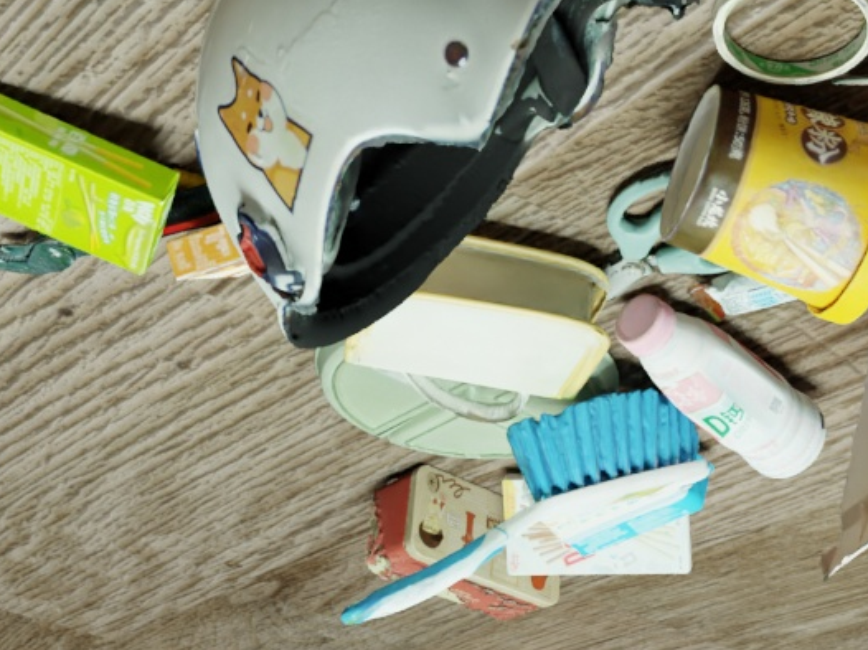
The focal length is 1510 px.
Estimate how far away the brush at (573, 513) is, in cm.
105.2
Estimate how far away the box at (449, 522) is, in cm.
132.3
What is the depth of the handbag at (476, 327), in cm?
101.8
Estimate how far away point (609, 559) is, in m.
1.266
